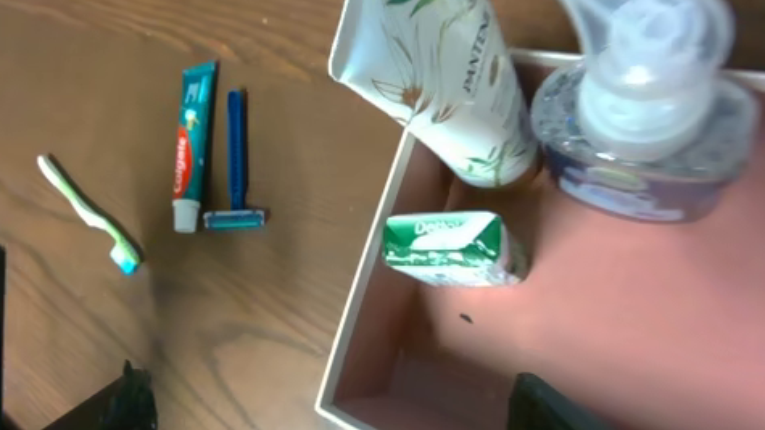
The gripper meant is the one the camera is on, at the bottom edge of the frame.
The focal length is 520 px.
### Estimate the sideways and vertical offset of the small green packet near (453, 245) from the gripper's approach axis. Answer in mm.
Right: 54 mm and down: 36 mm.

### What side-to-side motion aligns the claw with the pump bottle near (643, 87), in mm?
Right: 95 mm.

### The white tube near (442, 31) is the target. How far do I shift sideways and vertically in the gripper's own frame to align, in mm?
Right: 36 mm and up: 57 mm.

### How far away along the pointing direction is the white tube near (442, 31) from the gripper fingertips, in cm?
About 11.2 cm.

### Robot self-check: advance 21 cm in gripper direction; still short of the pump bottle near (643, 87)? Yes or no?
No.

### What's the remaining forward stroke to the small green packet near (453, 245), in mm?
About 138 mm.

